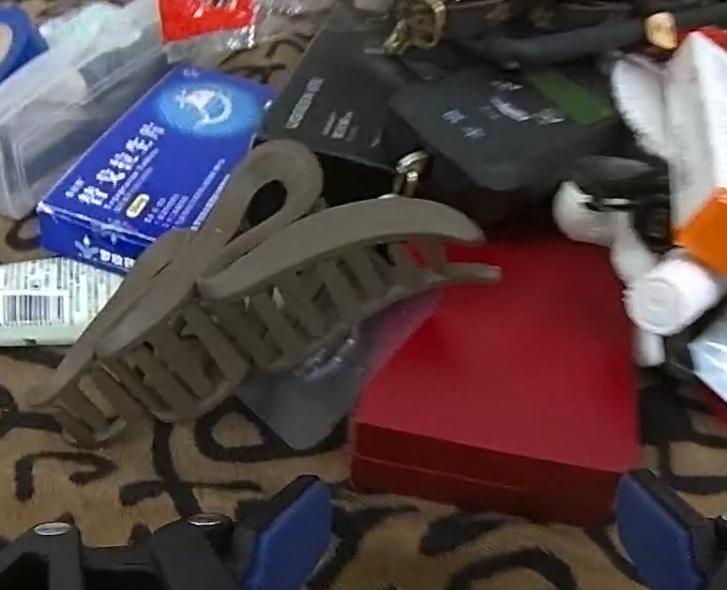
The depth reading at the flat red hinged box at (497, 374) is 17 cm.
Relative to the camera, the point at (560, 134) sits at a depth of 20 cm.
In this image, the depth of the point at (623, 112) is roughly 21 cm.
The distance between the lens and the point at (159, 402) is 18 cm.
